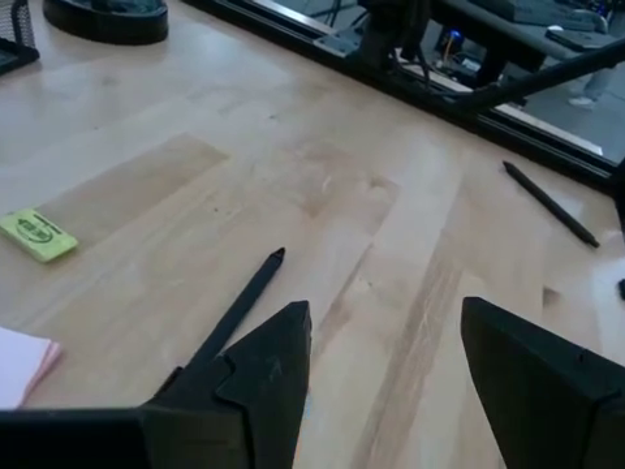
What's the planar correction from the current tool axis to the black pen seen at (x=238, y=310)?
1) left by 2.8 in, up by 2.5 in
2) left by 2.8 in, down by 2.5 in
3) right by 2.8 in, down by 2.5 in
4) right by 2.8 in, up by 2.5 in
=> 2)
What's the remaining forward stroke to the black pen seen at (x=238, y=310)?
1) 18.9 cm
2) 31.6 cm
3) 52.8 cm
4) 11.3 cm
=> 4)
